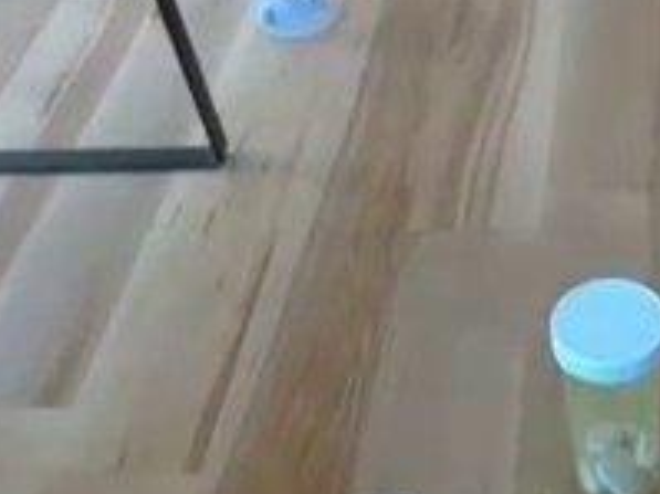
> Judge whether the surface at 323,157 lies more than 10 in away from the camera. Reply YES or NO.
YES.
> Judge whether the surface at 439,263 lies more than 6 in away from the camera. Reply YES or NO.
YES.
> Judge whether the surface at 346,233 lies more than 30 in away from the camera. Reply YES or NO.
NO.
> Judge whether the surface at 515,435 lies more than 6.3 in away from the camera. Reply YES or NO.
YES.
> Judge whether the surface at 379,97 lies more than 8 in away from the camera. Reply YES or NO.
YES.
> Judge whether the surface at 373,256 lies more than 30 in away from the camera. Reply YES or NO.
NO.
